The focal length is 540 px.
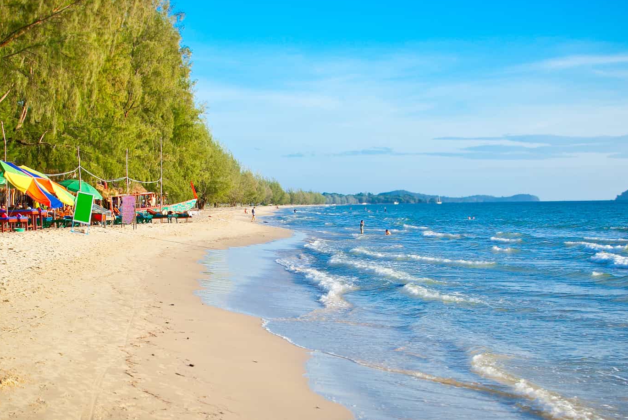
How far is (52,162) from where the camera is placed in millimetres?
29682

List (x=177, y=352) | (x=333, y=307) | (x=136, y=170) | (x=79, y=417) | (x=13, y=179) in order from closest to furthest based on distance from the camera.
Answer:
(x=79, y=417) → (x=177, y=352) → (x=333, y=307) → (x=13, y=179) → (x=136, y=170)

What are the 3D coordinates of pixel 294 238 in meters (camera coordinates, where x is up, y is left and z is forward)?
(-1.87, 1.22, 35.39)

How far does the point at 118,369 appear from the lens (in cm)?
588

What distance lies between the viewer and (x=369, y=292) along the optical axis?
13.8 metres

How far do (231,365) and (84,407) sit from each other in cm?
234

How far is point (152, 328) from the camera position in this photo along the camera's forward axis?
8121mm

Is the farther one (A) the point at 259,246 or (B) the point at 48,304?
(A) the point at 259,246

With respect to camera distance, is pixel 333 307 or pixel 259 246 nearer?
pixel 333 307

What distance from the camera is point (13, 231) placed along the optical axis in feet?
65.8

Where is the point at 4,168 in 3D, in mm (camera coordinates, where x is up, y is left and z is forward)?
(1476, 10921, 19357)

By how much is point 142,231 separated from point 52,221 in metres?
3.93

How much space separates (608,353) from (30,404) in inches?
300

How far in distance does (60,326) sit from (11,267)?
522 centimetres

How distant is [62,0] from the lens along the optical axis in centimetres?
1812

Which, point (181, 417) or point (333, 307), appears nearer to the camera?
point (181, 417)

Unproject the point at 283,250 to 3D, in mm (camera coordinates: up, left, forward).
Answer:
(-1980, 1470, 26467)

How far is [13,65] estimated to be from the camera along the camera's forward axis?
18337 mm

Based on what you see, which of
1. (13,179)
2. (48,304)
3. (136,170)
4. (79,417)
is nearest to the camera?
(79,417)

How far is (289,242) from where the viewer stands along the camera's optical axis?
32138 mm

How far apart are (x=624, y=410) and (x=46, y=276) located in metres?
10.3

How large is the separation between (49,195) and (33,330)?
55.2ft

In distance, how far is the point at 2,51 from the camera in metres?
18.2
